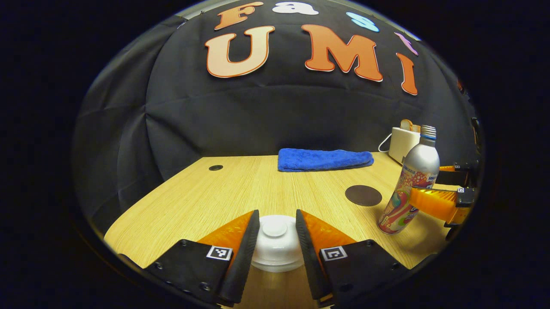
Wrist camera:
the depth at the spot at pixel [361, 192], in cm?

29.7

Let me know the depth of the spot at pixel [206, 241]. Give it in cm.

7.8

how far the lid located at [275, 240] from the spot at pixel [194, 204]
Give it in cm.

24.9

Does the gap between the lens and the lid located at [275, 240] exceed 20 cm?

No

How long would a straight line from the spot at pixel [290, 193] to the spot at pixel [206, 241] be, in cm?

27.1

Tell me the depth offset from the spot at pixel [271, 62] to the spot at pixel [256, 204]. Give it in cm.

-12.6

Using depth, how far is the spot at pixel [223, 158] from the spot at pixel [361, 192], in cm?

57.9

